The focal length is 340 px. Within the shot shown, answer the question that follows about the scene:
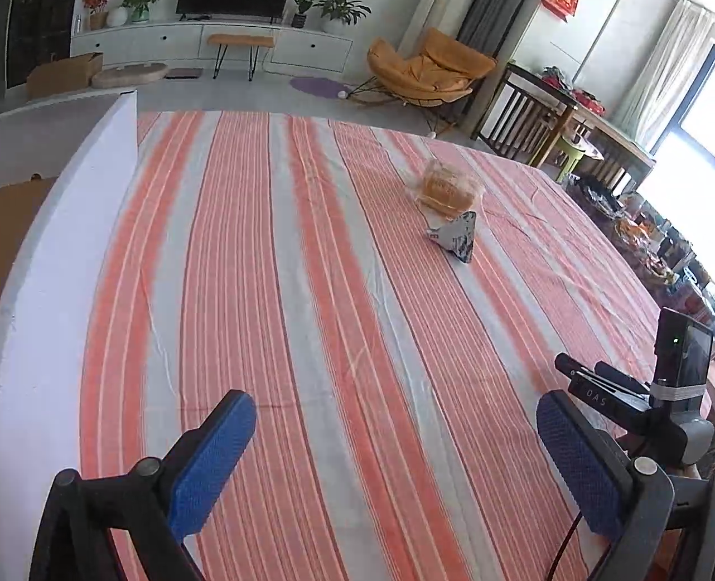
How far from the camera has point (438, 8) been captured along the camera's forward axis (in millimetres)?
1941

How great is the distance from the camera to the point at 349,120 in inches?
76.13

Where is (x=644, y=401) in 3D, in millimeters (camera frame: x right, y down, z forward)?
(226, 89, 191)

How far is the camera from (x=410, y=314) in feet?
1.019

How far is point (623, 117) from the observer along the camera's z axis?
221.2cm

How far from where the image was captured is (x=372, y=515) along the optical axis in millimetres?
185

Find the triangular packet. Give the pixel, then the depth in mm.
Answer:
(457,236), 375 mm

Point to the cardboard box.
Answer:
[55,245]

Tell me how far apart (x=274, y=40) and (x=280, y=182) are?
2.457m

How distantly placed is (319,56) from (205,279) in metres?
2.677

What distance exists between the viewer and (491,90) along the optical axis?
6.842 ft

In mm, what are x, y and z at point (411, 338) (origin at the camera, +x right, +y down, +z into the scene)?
(46, 41, 292)

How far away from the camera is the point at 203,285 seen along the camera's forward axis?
269mm

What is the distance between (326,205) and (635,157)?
10.320 feet

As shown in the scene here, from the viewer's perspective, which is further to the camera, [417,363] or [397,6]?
[397,6]

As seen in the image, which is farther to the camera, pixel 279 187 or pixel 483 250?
pixel 483 250

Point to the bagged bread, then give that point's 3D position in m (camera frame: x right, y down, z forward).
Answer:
(448, 187), at (0.110, -0.128, 0.399)

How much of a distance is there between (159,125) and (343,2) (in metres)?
2.517

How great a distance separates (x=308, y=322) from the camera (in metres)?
0.275

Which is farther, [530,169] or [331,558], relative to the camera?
[530,169]
